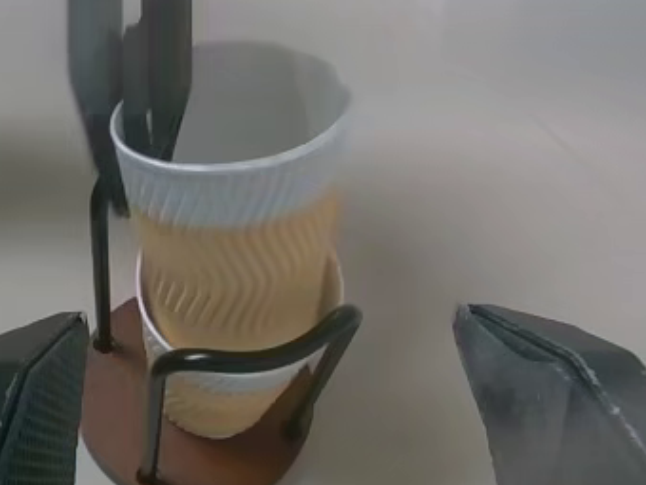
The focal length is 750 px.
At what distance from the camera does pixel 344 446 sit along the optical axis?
322 millimetres

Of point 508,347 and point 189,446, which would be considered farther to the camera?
point 189,446

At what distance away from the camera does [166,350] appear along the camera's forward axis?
240 millimetres

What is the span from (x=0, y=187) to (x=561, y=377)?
0.340 m

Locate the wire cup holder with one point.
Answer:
(187, 455)

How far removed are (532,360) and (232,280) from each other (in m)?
0.136

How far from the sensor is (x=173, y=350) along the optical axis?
0.229 metres

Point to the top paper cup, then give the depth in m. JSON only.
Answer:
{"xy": [230, 198], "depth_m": 0.189}

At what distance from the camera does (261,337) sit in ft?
0.763

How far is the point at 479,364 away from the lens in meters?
0.098

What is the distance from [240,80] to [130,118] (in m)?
0.041

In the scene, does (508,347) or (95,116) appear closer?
(508,347)

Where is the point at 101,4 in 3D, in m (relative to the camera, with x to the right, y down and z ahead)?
(-0.060, -0.065, 0.199)

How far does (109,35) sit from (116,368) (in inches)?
6.34

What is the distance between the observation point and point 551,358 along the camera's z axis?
8.1 centimetres

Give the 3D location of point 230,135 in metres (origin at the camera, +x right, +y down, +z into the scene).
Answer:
(-0.030, -0.034, 0.243)

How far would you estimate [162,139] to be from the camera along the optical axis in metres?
0.212

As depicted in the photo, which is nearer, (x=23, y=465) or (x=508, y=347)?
(x=23, y=465)

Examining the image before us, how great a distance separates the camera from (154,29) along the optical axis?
201 mm
